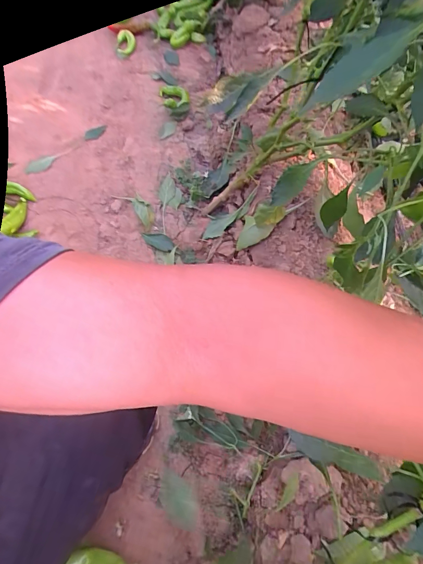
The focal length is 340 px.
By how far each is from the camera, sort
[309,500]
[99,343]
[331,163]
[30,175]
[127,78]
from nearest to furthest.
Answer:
[99,343], [309,500], [331,163], [30,175], [127,78]

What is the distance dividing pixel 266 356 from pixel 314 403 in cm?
3.2

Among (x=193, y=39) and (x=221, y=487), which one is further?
(x=193, y=39)

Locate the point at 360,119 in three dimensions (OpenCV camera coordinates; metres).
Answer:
(0.220, -0.239, 0.508)

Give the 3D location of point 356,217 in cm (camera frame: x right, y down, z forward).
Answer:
(24.0, -10.7, 57.0)

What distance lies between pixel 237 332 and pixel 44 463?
0.17m

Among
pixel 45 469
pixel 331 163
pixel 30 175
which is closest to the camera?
pixel 45 469

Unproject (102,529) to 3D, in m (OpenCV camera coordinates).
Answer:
(-0.186, 0.420, 0.586)

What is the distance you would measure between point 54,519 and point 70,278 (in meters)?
0.21

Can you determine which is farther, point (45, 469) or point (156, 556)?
point (156, 556)

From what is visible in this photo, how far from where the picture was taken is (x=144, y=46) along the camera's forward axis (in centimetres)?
105.5

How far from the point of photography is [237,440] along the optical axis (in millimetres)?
598

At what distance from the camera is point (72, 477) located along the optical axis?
0.816ft

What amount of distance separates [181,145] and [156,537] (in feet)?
2.78

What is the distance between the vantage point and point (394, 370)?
0.16 meters

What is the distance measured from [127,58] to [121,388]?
1162mm

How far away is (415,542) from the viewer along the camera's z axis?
28.9cm

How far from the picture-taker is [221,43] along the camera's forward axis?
39.32 inches

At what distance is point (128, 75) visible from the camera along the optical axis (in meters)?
1.00

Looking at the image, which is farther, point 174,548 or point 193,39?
point 193,39

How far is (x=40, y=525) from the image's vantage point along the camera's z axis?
0.26 m

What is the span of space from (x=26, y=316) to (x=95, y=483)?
169 mm

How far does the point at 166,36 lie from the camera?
1.06 m
